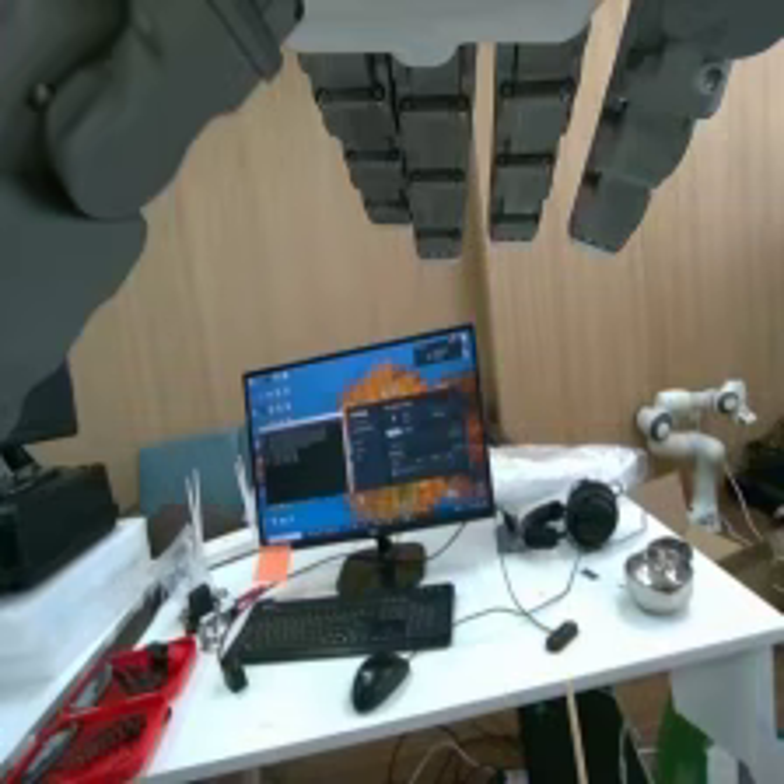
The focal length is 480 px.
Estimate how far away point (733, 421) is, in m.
2.703
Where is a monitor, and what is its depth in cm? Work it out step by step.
Pixel: (376, 442)
Endpoints: (253, 473), (483, 448)
Apparent size = √((483 − 253)² + (473 − 448)²) = 231 px
Real size ≈ 52.9 cm
Distance from the camera = focal length × real size / apparent size = 480 × 52.9 / 231 = 109.9 cm
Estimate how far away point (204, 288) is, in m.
2.692
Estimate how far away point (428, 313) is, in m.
2.736
